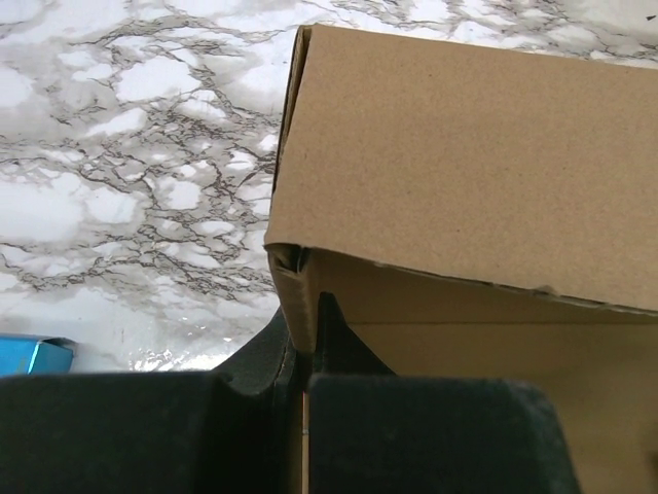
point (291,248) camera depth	7 centimetres
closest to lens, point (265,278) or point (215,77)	point (265,278)
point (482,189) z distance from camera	8 centimetres
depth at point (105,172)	26 centimetres
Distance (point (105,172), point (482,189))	26 centimetres
